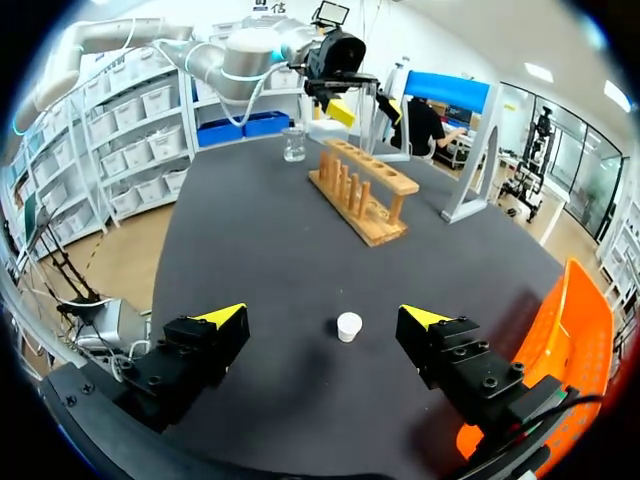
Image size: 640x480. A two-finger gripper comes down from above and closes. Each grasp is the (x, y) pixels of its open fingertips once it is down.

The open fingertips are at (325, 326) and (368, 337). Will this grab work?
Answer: Yes

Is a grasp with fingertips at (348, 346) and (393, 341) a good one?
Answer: No

